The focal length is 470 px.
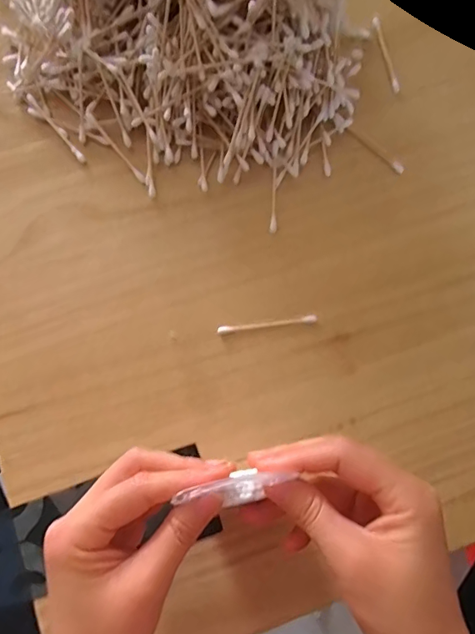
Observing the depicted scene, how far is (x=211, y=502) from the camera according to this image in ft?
0.79

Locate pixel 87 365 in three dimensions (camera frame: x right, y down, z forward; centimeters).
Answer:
(-10.6, 3.5, 33.7)

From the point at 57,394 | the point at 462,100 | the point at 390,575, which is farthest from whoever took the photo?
the point at 462,100

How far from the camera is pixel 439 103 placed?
0.38m

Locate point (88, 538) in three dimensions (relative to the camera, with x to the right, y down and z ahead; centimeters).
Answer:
(-7.1, 10.6, 22.7)

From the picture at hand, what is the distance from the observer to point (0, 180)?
36.8cm

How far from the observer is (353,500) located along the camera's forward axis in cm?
26.7

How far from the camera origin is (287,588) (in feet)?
0.99

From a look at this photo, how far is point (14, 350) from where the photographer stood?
33.9 centimetres

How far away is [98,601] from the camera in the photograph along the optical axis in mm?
220

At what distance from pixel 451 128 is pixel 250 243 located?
0.612ft

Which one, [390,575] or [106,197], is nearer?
[390,575]

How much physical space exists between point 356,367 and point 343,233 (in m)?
0.10

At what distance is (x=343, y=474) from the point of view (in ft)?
0.78

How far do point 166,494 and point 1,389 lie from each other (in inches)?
6.53

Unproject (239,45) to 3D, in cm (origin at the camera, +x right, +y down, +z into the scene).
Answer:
(0.1, -19.5, 34.0)

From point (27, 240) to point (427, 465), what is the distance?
1.080ft

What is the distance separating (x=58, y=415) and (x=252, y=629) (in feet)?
0.62

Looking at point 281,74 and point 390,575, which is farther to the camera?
point 281,74

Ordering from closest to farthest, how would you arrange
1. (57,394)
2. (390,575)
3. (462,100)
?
(390,575) → (57,394) → (462,100)

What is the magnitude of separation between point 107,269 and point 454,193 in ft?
0.88

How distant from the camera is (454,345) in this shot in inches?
13.30
